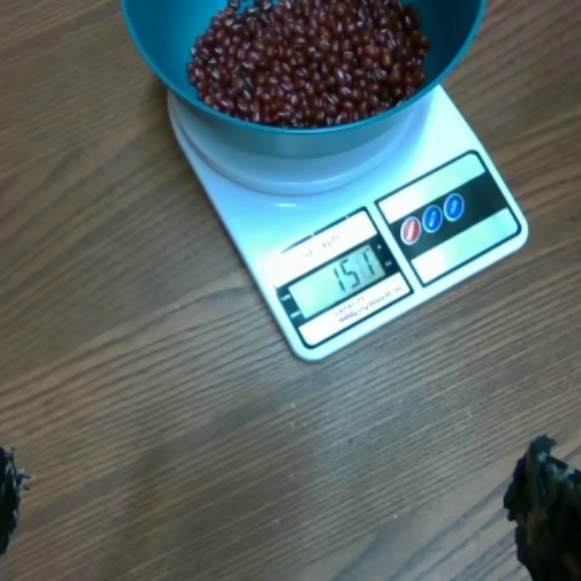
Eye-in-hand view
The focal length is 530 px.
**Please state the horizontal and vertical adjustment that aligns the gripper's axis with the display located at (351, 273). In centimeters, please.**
Right 4.4 centimeters, down 4.7 centimeters

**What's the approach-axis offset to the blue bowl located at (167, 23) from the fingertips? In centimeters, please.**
23.0 centimeters

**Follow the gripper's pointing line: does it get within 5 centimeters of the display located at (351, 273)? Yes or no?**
No

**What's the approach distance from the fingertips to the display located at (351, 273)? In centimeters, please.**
19.6 centimeters

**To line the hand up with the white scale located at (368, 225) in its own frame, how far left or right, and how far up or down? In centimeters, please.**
Right 5.5 centimeters, down 2.4 centimeters

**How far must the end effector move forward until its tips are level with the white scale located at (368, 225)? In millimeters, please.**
211 millimeters

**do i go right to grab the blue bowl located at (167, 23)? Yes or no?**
No

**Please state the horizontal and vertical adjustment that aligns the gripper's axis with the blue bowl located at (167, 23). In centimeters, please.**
Left 5.4 centimeters, up 7.8 centimeters

